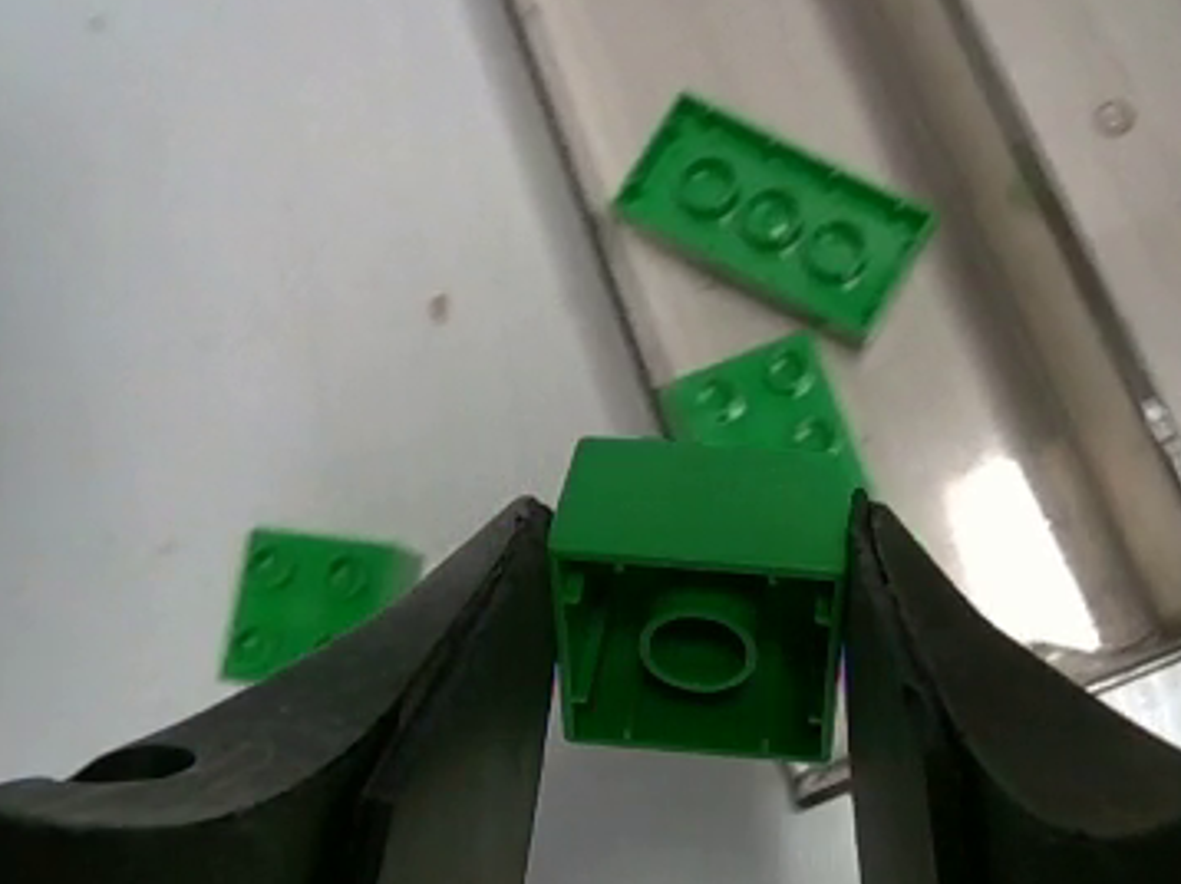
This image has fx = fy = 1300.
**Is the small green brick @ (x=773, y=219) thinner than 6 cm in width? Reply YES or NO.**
YES.

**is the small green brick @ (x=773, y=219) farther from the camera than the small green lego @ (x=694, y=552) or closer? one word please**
Farther.

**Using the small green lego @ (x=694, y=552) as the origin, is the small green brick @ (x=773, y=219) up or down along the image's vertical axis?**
Up.

